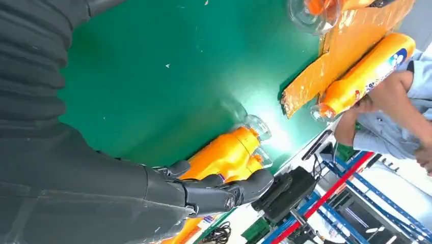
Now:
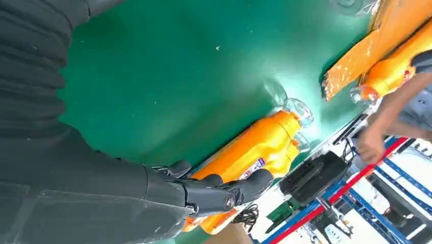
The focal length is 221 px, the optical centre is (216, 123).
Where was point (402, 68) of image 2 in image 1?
[353, 88]
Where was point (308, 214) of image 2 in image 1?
[286, 230]
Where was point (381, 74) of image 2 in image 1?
[337, 93]
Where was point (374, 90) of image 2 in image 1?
[330, 108]
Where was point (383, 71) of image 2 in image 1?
[338, 90]
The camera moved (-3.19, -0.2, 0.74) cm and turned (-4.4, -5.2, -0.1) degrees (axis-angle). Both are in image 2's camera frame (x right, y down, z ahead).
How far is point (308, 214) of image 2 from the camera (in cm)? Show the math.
Same point in image 1: (286, 230)
Lens distortion: small
With the camera's turn undone = (286, 230) rotated by (4.4, 5.2, 0.1) degrees = (306, 213)
Parallax in x = 306 − 308 = -2 px, too small to triangulate
Depth by eye ≈ 211.4 cm
